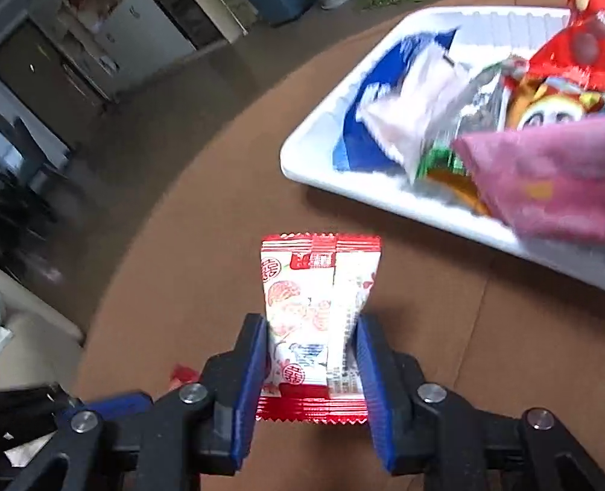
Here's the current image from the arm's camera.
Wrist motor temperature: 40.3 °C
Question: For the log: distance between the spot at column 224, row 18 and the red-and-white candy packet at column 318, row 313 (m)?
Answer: Close to 3.085 m.

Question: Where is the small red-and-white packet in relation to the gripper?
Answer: Between the gripper's fingers

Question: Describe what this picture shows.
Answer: A gripper with black and blue fingers is at a small red-and-white packet over a brown surface, with a white tray of colorful wrapped packets nearby.

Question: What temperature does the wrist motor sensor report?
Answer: The wrist motor temperature is 40.3 °C.

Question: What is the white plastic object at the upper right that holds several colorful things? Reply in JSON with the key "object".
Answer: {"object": "tray"}

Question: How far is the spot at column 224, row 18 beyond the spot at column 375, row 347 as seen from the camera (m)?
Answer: 2.414 m behind.

